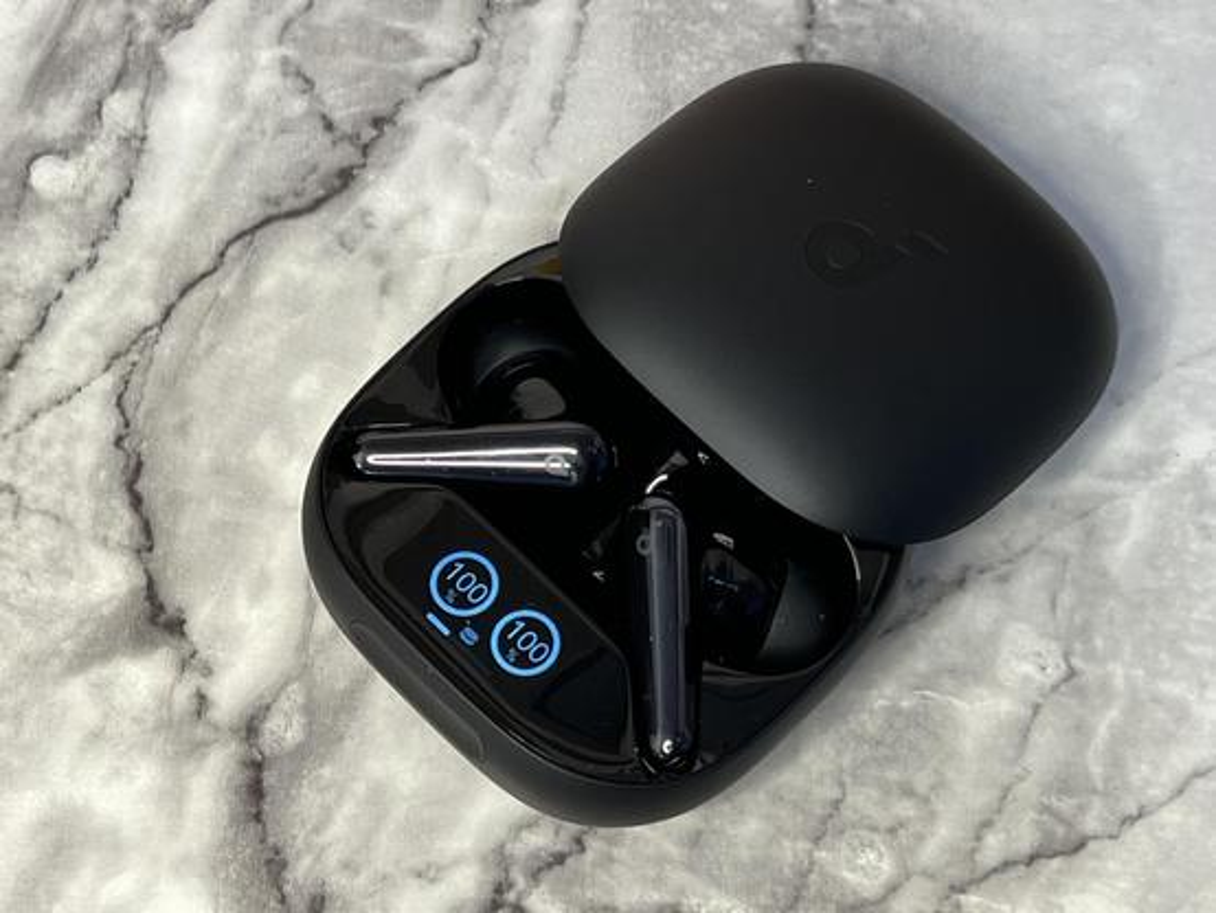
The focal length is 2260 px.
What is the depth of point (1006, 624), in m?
0.280
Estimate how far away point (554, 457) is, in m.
0.262
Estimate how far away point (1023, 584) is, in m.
0.281
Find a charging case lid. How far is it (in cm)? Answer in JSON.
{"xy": [846, 297], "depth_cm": 25.4}
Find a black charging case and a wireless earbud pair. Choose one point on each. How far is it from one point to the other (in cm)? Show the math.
Black charging case: pixel (718, 400), depth ≈ 25.2 cm
Wireless earbud pair: pixel (637, 532), depth ≈ 26.2 cm
Difference across the image ≈ 1.7 cm
Depth difference = 26.2 - 25.2 = 1.0 cm
Distance = √(difference across the image² + depth difference²) = √(1.7² + 1.0²) = 2.0 cm
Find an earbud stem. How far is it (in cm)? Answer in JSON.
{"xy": [663, 628], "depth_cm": 25.6}
